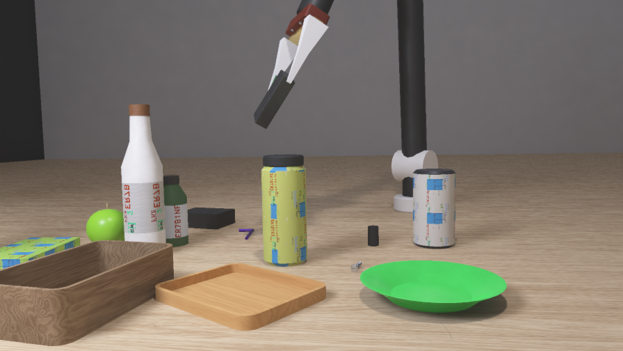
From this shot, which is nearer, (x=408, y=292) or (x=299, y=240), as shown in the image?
(x=408, y=292)

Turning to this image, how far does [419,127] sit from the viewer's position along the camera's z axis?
109.6cm

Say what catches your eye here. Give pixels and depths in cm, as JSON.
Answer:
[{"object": "bottle", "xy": [175, 212], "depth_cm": 80.1}, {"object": "bin", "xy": [83, 298], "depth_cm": 44.6}, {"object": "box", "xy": [34, 249], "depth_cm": 71.5}, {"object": "cap", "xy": [373, 235], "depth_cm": 78.2}]

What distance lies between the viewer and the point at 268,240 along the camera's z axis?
26.49 inches

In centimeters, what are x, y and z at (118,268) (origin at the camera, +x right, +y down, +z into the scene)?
(-19.6, 9.4, 49.3)

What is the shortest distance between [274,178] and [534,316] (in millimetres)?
352

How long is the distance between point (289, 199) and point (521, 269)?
1.052 ft

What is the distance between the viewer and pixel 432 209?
0.752 metres

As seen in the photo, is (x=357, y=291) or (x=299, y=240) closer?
(x=357, y=291)

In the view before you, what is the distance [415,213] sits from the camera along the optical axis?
77.5 centimetres

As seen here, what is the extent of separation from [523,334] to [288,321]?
0.216 meters

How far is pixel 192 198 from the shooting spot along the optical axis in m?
1.427

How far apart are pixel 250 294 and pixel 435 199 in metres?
0.344

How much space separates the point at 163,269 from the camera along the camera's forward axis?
1.867 feet

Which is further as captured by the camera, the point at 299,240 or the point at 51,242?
the point at 51,242

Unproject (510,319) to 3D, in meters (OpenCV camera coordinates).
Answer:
(0.193, 0.139, 0.471)

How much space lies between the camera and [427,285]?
56.8 cm

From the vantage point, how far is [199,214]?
95.9cm
